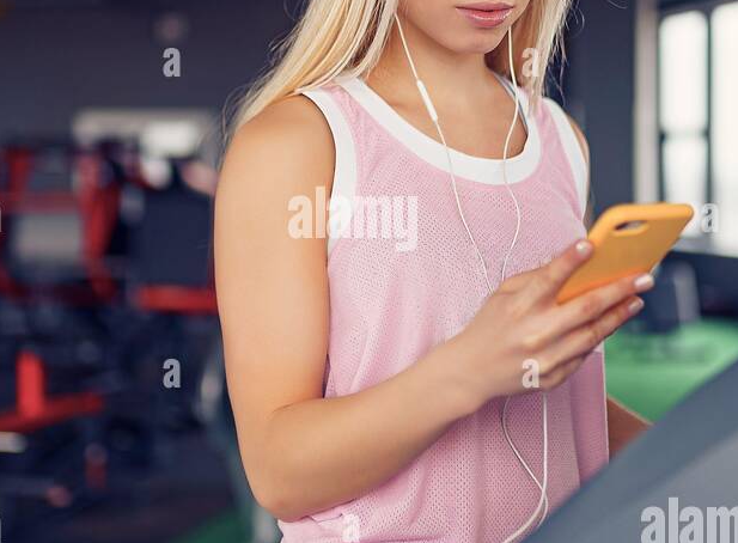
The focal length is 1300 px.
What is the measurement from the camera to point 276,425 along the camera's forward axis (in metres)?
0.82

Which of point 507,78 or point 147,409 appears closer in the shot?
point 507,78

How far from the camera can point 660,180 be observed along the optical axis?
12.0 meters

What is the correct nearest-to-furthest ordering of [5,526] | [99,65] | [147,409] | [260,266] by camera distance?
[260,266] < [5,526] < [147,409] < [99,65]

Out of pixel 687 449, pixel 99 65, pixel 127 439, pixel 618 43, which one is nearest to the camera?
pixel 687 449

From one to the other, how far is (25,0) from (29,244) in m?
8.95

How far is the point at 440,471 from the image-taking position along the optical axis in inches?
33.8

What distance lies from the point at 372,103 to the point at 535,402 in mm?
238

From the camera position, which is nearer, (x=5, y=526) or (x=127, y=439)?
(x=5, y=526)

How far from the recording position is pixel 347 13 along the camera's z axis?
896mm

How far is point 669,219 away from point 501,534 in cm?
28

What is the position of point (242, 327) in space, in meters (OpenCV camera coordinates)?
(-0.08, 0.04, 0.83)

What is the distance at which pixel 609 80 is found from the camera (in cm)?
1106

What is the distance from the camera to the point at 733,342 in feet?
31.4

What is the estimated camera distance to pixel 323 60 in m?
0.91

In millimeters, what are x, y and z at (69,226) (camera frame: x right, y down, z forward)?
(-1445, -217, 6245)

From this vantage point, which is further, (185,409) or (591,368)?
(185,409)

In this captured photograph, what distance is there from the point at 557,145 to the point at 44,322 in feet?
17.0

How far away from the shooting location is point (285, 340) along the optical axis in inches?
32.7

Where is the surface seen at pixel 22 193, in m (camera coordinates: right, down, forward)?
(-1.86, -0.42, 6.94)

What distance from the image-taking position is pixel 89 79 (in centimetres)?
1459

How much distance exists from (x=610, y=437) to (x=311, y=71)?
1.25 ft

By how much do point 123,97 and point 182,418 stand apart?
966 centimetres
